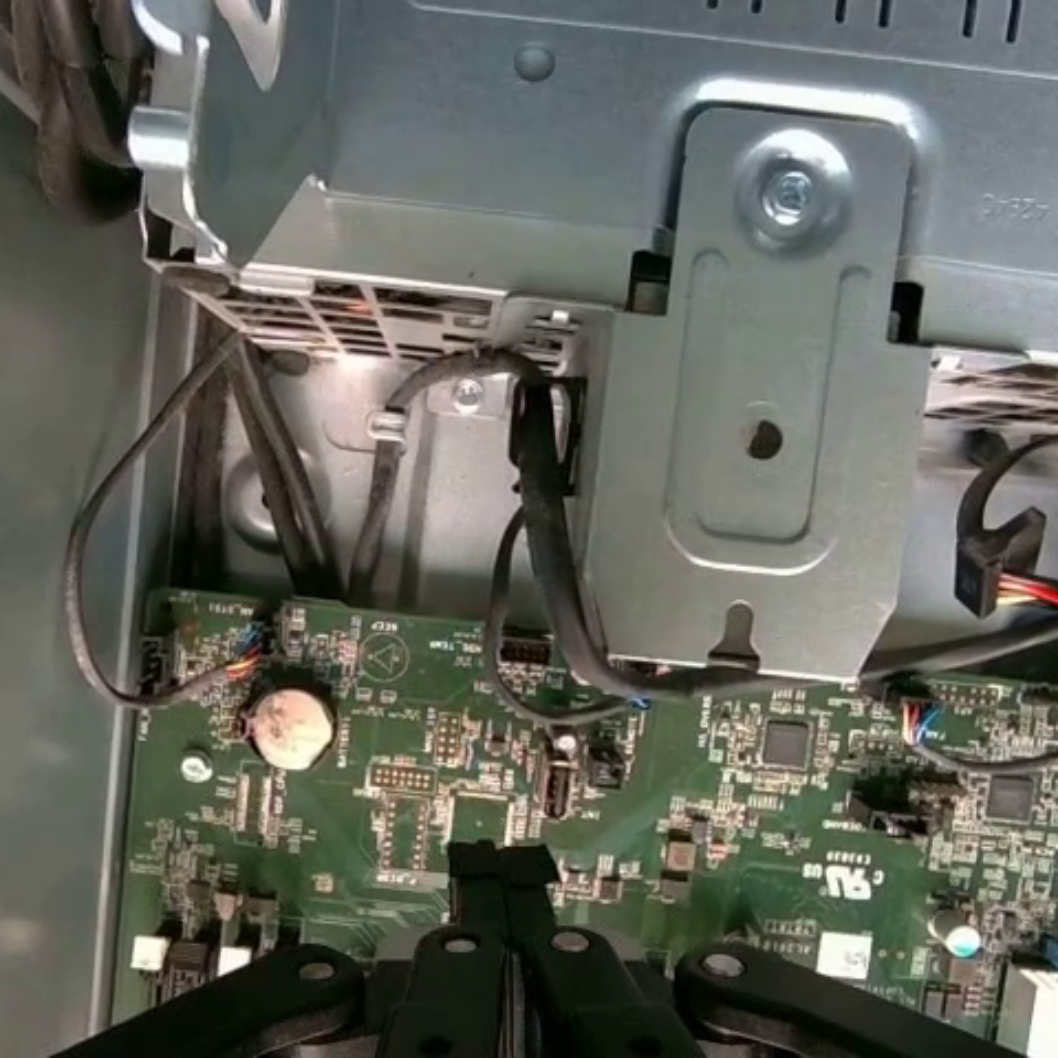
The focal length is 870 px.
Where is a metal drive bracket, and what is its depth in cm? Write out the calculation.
Location: (759, 417)
Edges: (729, 653), (788, 116)
Span in the image = sqrt((788 - 729)^2 + (653 - 116)^2) = 540 px
True span: about 8.0 cm
Depth = focal length * true span / span in the image = 870 * 8.0 / 540 = 12.9 cm
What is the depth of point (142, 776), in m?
0.219
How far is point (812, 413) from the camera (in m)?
0.130
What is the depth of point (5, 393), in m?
0.146
